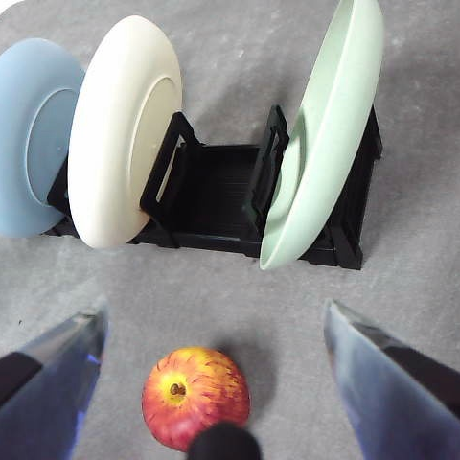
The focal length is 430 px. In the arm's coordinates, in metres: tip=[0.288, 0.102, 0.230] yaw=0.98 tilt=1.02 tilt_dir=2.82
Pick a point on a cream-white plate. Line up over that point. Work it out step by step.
Cream-white plate: pixel (129, 98)
Spot straight below the gripper: (337, 431)
Gap right in the image ≈ -0.088 m
Gap up in the image ≈ 0.192 m
Image right, in the arm's axes = (cos(yaw), sin(yaw)) = (cos(0.98), sin(0.98)) = (0.557, 0.830)
Image up, in the arm's axes = (-sin(yaw), cos(yaw)) = (-0.830, 0.557)
Move = gap right × image right + gap up × image up = -0.088 × (0.557, 0.830) + 0.192 × (-0.830, 0.557) = (-0.208, 0.034) m
Goal = tip + move = (0.288, 0.102) + (-0.208, 0.034) = (0.080, 0.136) m
Distance to move = √((-0.208)² + 0.034²) = 0.211 m
Lined up before the move (within 0.02 m)? 0.211 ≥ 0.02, so no
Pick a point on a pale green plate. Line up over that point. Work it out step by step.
Pale green plate: pixel (338, 96)
Spot straight below the gripper: (337, 431)
Gap right in the image ≈ 0.048 m
Gap up in the image ≈ 0.122 m
Image right, in the arm's axes = (cos(yaw), sin(yaw)) = (cos(0.98), sin(0.98)) = (0.557, 0.830)
Image up, in the arm's axes = (-sin(yaw), cos(yaw)) = (-0.830, 0.557)
Move = gap right × image right + gap up × image up = 0.048 × (0.557, 0.830) + 0.122 × (-0.830, 0.557) = (-0.075, 0.108) m
Goal = tip + move = (0.288, 0.102) + (-0.075, 0.108) = (0.213, 0.210) m
Distance to move = √((-0.075)² + 0.108²) = 0.131 m
Lined up before the move (within 0.02 m)? 0.131 ≥ 0.02, so no
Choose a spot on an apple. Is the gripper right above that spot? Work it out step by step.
Apple: pixel (195, 388)
Spot straight below the gripper: (337, 431)
Gap right in the image ≈ -0.079 m
Gap up in the image ≈ 0.019 m
Image right, in the arm's axes = (cos(yaw), sin(yaw)) = (cos(0.98), sin(0.98)) = (0.557, 0.830)
Image up, in the arm's axes = (-sin(yaw), cos(yaw)) = (-0.830, 0.557)
Move = gap right × image right + gap up × image up = -0.079 × (0.557, 0.830) + 0.019 × (-0.830, 0.557) = (-0.060, -0.055) m
Goal = tip + move = (0.288, 0.102) + (-0.060, -0.055) = (0.228, 0.047) m
Distance to move = √((-0.060)² + (-0.055)²) = 0.081 m
Lined up (within 0.02 m)? 0.081 ≥ 0.02, so no
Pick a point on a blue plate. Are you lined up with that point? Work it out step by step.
Blue plate: pixel (19, 126)
Spot straight below the gripper: (337, 431)
Gap right in the image ≈ -0.218 m
Gap up in the image ≈ 0.234 m
Image right, in the arm's axes = (cos(yaw), sin(yaw)) = (cos(0.98), sin(0.98)) = (0.557, 0.830)
Image up, in the arm's axes = (-sin(yaw), cos(yaw)) = (-0.830, 0.557)
Move = gap right × image right + gap up × image up = -0.218 × (0.557, 0.830) + 0.234 × (-0.830, 0.557) = (-0.316, -0.051) m
Goal = tip + move = (0.288, 0.102) + (-0.316, -0.051) = (-0.028, 0.051) m
Distance to move = √((-0.316)² + (-0.051)²) = 0.320 m
Lined up (within 0.02 m)? 0.320 ≥ 0.02, so no
